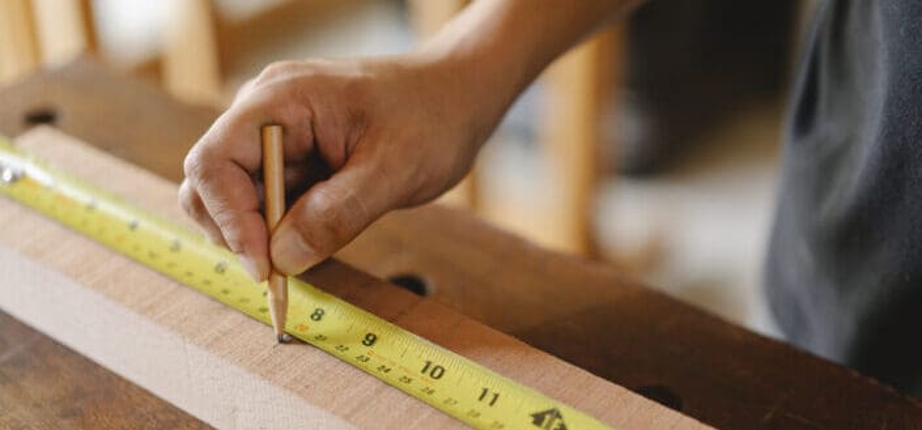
<question>How far into the scene is the wooden pencil at column 272, row 222, counting from the camera?</question>
<answer>Approx. 73.1 centimeters</answer>
<question>How far into the scene is the point at column 166, row 116, counting from the camera?</question>
<answer>Approx. 94.6 centimeters</answer>
<question>How far into the scene is the point at column 106, row 239, counting from the camera?</question>
<answer>Approx. 78.6 centimeters</answer>
<question>How far into the scene is the point at column 438, row 127, counting from the camera?</question>
<answer>Approx. 77.6 centimeters</answer>
<question>How far into the scene is the point at column 290, row 216, counting from the camera?</question>
<answer>Approx. 73.0 centimeters</answer>
